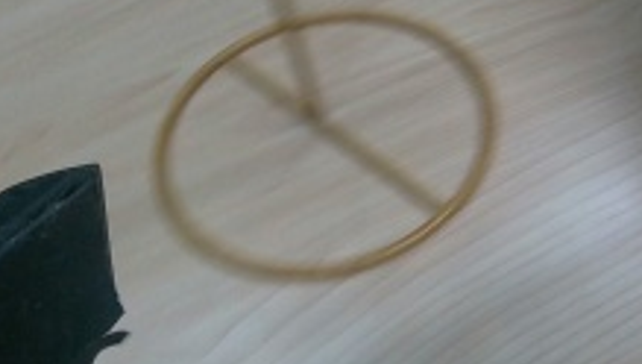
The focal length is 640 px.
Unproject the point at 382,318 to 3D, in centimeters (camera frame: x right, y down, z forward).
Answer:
(2.4, 5.2, 24.1)

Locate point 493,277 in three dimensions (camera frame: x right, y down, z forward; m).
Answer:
(0.067, 0.036, 0.241)

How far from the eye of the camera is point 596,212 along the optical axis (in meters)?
0.25

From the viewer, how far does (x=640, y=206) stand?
24.5cm

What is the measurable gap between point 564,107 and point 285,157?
0.13 meters

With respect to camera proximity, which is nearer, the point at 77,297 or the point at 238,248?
the point at 77,297

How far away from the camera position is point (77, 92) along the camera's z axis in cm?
35.8

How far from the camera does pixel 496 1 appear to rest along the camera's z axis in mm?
333

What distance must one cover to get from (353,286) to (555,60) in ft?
0.49

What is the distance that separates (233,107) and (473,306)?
159mm

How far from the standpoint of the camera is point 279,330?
0.25 meters

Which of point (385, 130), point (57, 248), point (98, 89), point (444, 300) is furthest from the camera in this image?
point (98, 89)

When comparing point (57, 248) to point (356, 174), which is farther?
point (356, 174)

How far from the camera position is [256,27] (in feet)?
1.19

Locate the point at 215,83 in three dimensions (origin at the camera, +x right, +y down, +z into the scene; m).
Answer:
(-0.055, -0.052, 0.339)

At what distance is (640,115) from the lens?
271 millimetres

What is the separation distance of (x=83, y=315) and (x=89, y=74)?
308mm

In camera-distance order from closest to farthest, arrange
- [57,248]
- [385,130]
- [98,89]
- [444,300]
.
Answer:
[57,248]
[444,300]
[385,130]
[98,89]

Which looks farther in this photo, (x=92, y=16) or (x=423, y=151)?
(x=92, y=16)

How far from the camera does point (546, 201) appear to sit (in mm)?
256

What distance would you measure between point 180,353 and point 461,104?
16.5 centimetres

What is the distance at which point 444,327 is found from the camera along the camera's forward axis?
23.4 cm

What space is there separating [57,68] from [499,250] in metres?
0.27
